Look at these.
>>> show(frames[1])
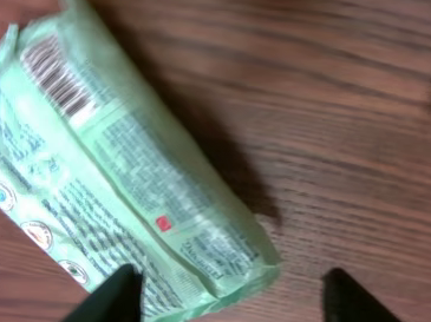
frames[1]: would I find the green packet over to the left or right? Left
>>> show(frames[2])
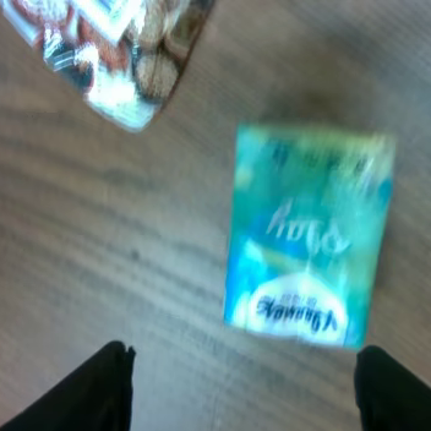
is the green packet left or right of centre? Right
